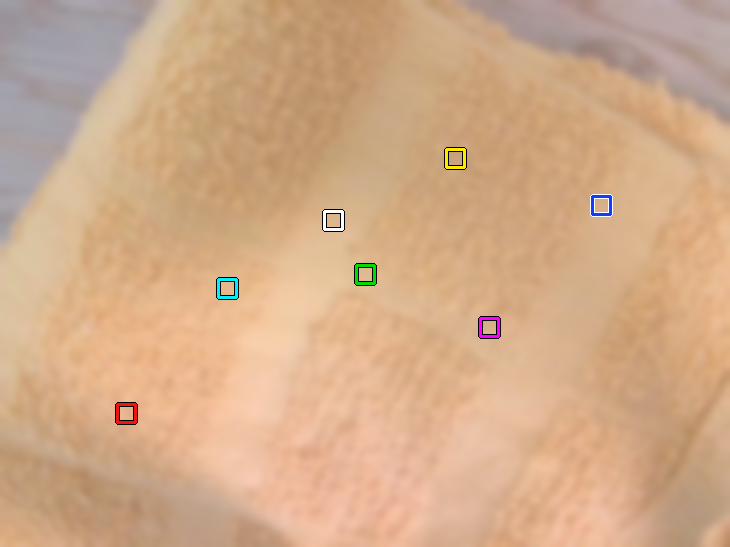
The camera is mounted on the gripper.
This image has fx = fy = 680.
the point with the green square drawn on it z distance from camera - 0.141m
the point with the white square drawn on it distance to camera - 0.141m
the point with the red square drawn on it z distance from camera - 0.136m
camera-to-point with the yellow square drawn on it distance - 0.143m
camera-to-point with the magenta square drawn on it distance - 0.144m
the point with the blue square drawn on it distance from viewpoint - 0.146m
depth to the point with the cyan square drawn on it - 0.140m
